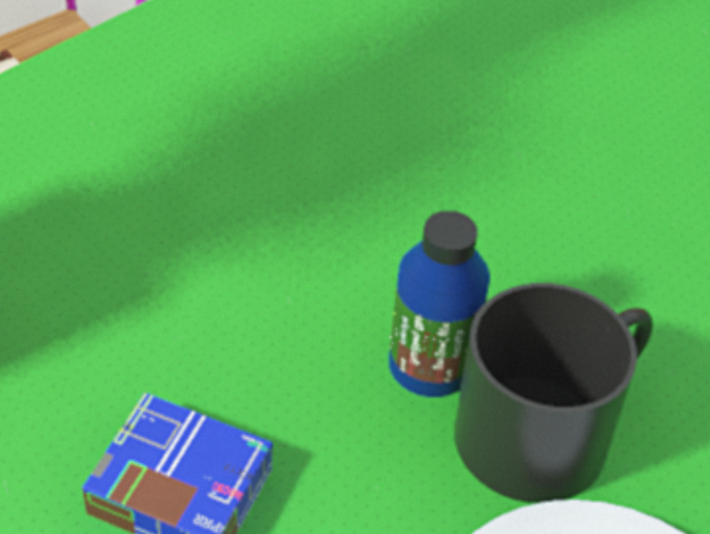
Q: How far is the box @ (178,479) from me, looking through this camera?
1) 772 millimeters
2) 1100 millimeters
A: 1) 772 millimeters
Q: What distance is there between the box @ (178,479) and the mug @ (552,368)?
1) 235 millimeters
2) 124 millimeters
A: 1) 235 millimeters
Q: Tell me the distance from the viewpoint to the mug @ (552,368).
1) 853 millimeters
2) 544 millimeters
A: 1) 853 millimeters
Q: What is the depth separation between the bottle @ (438,305) and pixel (307,182), the farther of the two?
1) 291 millimeters
2) 109 millimeters
3) 474 millimeters
4) 178 millimeters
A: 4) 178 millimeters
Q: Which has the larger depth value, pixel (568,254) or pixel (540,309)?
1) pixel (540,309)
2) pixel (568,254)
A: 2) pixel (568,254)
